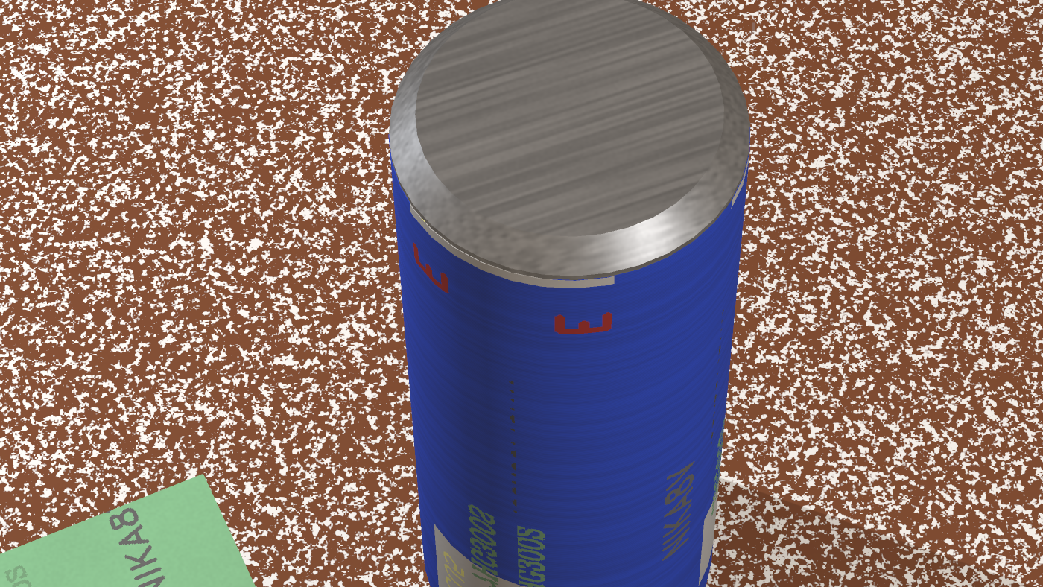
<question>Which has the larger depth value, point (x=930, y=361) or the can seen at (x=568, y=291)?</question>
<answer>point (x=930, y=361)</answer>
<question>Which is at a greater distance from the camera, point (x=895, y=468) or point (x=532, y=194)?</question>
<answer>point (x=895, y=468)</answer>
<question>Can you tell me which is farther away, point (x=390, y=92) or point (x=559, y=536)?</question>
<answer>point (x=390, y=92)</answer>
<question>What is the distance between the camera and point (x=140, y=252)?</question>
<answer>approximately 0.56 m</answer>
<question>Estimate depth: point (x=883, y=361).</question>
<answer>approximately 0.54 m</answer>
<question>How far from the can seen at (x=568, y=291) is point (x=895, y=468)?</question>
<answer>approximately 0.15 m</answer>
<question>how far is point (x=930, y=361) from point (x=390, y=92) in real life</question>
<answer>approximately 0.13 m</answer>
